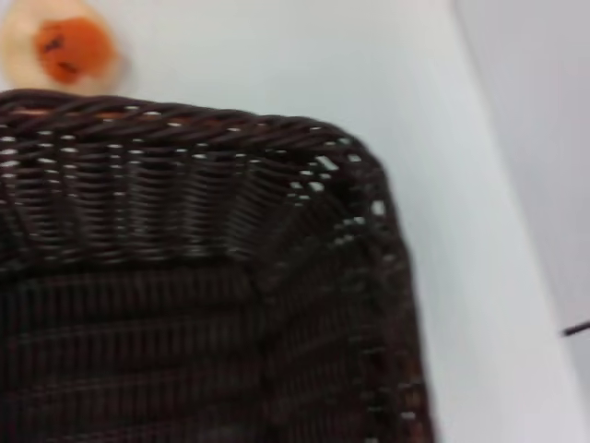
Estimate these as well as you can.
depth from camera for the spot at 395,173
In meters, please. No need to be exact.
0.41 m from the camera.
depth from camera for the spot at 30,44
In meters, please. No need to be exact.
0.34 m from the camera.
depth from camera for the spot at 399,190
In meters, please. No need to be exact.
0.41 m from the camera.
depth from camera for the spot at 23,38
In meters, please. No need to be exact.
0.34 m from the camera.
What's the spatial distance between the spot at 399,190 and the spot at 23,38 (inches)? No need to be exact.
approx 10 in
